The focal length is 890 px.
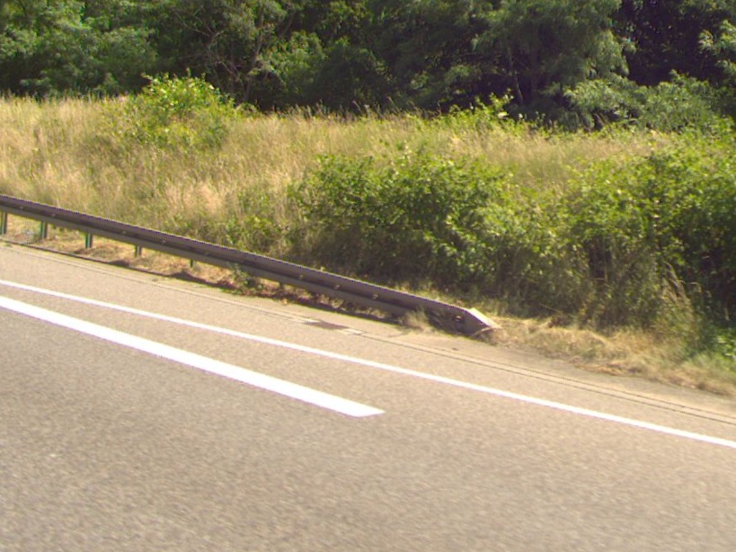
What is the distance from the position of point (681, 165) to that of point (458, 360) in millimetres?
4750

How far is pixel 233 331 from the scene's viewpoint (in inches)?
381

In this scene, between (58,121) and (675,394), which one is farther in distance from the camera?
(58,121)

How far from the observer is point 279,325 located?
34.4ft

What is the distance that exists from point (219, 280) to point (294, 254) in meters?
1.54

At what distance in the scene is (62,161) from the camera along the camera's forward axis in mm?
22168

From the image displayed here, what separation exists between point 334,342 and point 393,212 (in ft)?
15.9

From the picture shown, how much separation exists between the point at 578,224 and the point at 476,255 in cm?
175

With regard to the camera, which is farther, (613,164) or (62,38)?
(62,38)

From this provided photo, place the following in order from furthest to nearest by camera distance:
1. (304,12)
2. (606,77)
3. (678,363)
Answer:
(304,12), (606,77), (678,363)

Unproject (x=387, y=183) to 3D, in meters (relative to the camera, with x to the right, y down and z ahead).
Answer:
(0.32, -1.32, 13.22)

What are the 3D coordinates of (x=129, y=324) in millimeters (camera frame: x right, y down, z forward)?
(-2323, 448, 9443)

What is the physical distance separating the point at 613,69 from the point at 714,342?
17.0m

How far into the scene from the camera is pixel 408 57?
26.9m

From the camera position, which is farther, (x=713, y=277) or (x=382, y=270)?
(x=382, y=270)

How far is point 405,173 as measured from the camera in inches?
526

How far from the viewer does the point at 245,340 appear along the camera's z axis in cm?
924

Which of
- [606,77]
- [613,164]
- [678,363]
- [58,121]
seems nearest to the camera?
[678,363]

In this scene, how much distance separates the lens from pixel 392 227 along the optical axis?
546 inches

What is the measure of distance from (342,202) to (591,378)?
624cm

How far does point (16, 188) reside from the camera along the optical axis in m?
20.9

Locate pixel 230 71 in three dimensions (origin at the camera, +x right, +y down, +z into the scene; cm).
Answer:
(-589, -870, 4008)

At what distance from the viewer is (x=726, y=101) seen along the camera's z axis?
24.8m
